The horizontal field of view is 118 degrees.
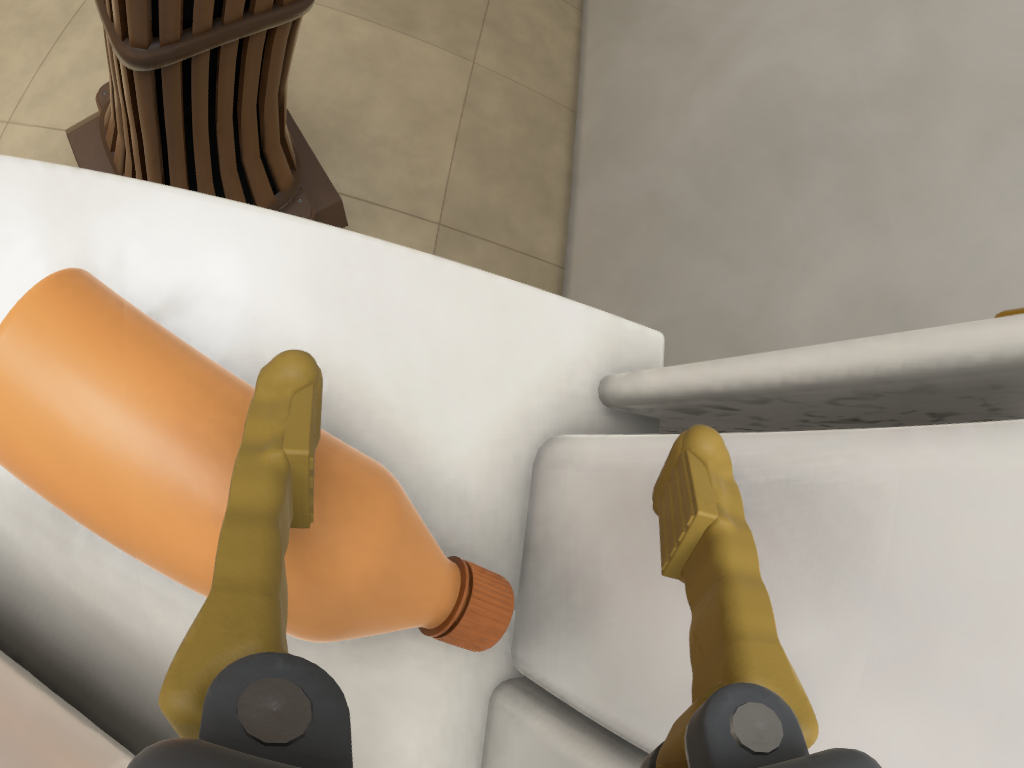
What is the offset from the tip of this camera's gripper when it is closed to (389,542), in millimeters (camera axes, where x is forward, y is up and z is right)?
(13, -36, -35)

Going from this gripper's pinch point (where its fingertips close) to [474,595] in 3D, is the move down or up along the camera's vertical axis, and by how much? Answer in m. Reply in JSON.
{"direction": "down", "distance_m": 0.068}

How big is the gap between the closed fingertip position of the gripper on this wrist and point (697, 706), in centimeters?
8.7

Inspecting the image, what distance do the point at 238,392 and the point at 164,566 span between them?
0.197ft

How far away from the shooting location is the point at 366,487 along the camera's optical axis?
152mm

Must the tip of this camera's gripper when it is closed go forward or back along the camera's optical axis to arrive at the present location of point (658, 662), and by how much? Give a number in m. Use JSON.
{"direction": "forward", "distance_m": 0.027}

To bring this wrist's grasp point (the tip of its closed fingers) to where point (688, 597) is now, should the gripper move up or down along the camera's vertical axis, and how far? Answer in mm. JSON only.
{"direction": "down", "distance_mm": 35}

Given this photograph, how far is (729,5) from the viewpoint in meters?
0.949

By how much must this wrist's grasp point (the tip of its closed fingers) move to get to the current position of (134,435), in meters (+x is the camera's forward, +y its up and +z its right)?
(-0.027, 0.000, -0.099)

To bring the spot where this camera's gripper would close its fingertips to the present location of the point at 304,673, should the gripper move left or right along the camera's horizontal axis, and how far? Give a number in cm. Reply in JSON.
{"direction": "left", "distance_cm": 2.2}

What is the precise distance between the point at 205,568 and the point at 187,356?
0.065 m

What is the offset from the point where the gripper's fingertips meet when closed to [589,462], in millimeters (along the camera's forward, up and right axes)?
(88, -22, 39)

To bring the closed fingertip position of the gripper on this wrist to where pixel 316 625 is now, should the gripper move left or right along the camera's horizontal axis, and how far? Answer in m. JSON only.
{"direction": "left", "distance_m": 0.058}

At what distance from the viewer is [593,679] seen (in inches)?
7.41

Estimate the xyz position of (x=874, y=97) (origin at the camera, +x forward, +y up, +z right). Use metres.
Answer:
(0.627, 0.520, 0.658)

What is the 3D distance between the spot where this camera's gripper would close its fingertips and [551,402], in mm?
137

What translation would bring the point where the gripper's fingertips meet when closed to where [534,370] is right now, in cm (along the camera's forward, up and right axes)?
(13.1, 2.1, 1.5)

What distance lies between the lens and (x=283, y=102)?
0.634m

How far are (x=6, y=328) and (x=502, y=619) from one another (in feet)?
0.659

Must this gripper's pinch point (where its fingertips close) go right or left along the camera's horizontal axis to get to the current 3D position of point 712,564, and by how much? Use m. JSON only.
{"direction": "right", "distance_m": 0.046}
